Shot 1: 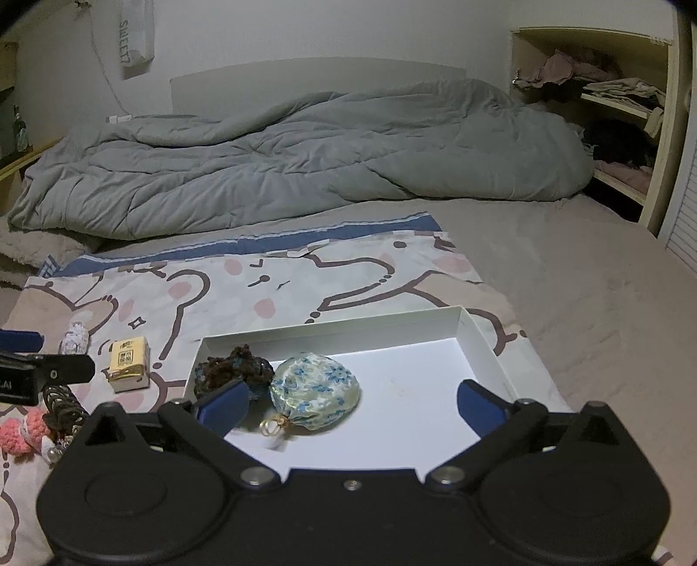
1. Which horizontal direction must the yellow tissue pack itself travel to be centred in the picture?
right
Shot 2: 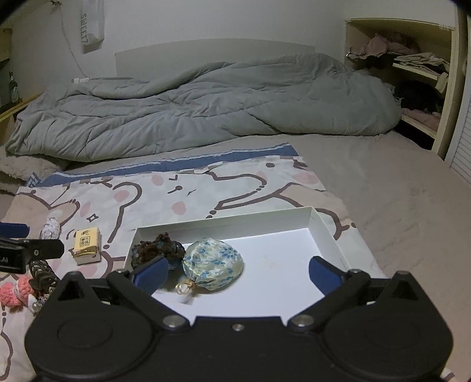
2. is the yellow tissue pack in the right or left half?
left
